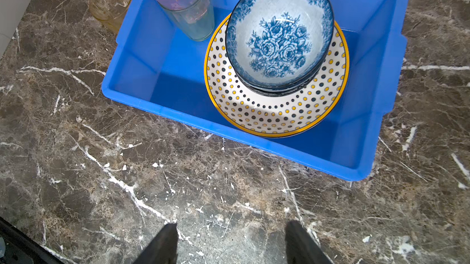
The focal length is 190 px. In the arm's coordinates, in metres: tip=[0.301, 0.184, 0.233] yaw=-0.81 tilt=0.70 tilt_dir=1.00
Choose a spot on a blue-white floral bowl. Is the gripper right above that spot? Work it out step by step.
Blue-white floral bowl: at (277, 33)
Going straight down, the gripper lands at: (256, 188)
Gap right in the picture ≈ 0.040 m
Gap up in the picture ≈ 0.195 m
Picture right, in the arm's axes = (cos(yaw), sin(yaw)) = (cos(-0.81), sin(-0.81)) = (0.689, -0.724)
Picture up, in the arm's axes = (-sin(yaw), cos(yaw)) = (0.724, 0.689)
Move = gap right × picture right + gap up × picture up = 0.040 × (0.689, -0.724) + 0.195 × (0.724, 0.689) = (0.169, 0.105) m
Target = tip + move = (0.301, 0.184) + (0.169, 0.105) = (0.470, 0.289) m
Distance to move = √(0.169² + 0.105²) = 0.199 m
Lined up (within 0.02 m)? 0.199 ≥ 0.02, so no
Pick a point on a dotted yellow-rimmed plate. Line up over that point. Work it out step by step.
Dotted yellow-rimmed plate: at (268, 112)
Going straight down, the gripper lands at: (256, 188)
Gap right in the picture ≈ 0.024 m
Gap up in the picture ≈ 0.108 m
Picture right, in the arm's axes = (cos(yaw), sin(yaw)) = (cos(-0.81), sin(-0.81)) = (0.689, -0.724)
Picture up, in the arm's axes = (-sin(yaw), cos(yaw)) = (0.724, 0.689)
Move = gap right × picture right + gap up × picture up = 0.024 × (0.689, -0.724) + 0.108 × (0.724, 0.689) = (0.095, 0.057) m
Target = tip + move = (0.301, 0.184) + (0.095, 0.057) = (0.396, 0.241) m
Distance to move = √(0.095² + 0.057²) = 0.111 m
Lined up before moving (within 0.02 m)? 0.111 ≥ 0.02, so no
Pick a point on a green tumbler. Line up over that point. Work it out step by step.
Green tumbler: at (195, 18)
Going straight down, the gripper lands at: (256, 188)
Gap right in the picture ≈ -0.085 m
Gap up in the picture ≈ 0.249 m
Picture right, in the arm's axes = (cos(yaw), sin(yaw)) = (cos(-0.81), sin(-0.81)) = (0.689, -0.724)
Picture up, in the arm's axes = (-sin(yaw), cos(yaw)) = (0.724, 0.689)
Move = gap right × picture right + gap up × picture up = -0.085 × (0.689, -0.724) + 0.249 × (0.724, 0.689) = (0.122, 0.233) m
Target = tip + move = (0.301, 0.184) + (0.122, 0.233) = (0.423, 0.417) m
Distance to move = √(0.122² + 0.233²) = 0.263 m
Lined up before moving (within 0.02 m)? 0.263 ≥ 0.02, so no
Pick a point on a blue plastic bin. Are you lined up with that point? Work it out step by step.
Blue plastic bin: at (225, 130)
Going straight down, the gripper lands at: (256, 188)
Gap right in the picture ≈ -0.030 m
Gap up in the picture ≈ 0.073 m
Picture right, in the arm's axes = (cos(yaw), sin(yaw)) = (cos(-0.81), sin(-0.81)) = (0.689, -0.724)
Picture up, in the arm's axes = (-sin(yaw), cos(yaw)) = (0.724, 0.689)
Move = gap right × picture right + gap up × picture up = -0.030 × (0.689, -0.724) + 0.073 × (0.724, 0.689) = (0.032, 0.072) m
Target = tip + move = (0.301, 0.184) + (0.032, 0.072) = (0.333, 0.256) m
Distance to move = √(0.032² + 0.072²) = 0.079 m
Lined up (within 0.02 m)? 0.079 ≥ 0.02, so no
